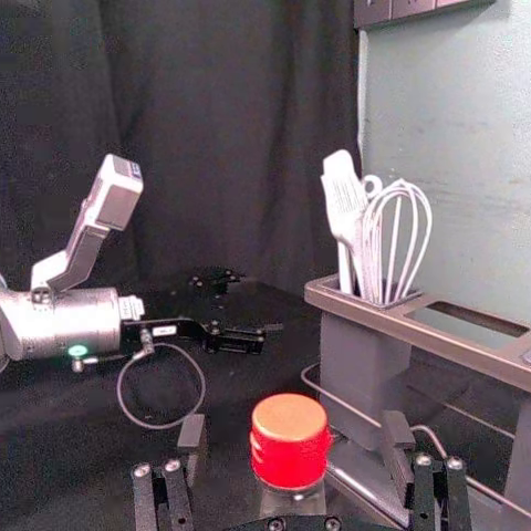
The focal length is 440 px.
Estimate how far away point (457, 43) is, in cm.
74.0
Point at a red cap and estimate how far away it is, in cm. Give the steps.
Position in the image: (290, 437)
Endpoints: (290, 394), (290, 488)
Size in the image = 488 − 394 = 94 px
True size ≈ 3.4 cm
Depth = focal length × true size ÷ size in the image = 440 × 3.4 ÷ 94 = 15.9 cm
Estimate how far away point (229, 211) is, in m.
0.871
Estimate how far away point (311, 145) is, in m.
0.888
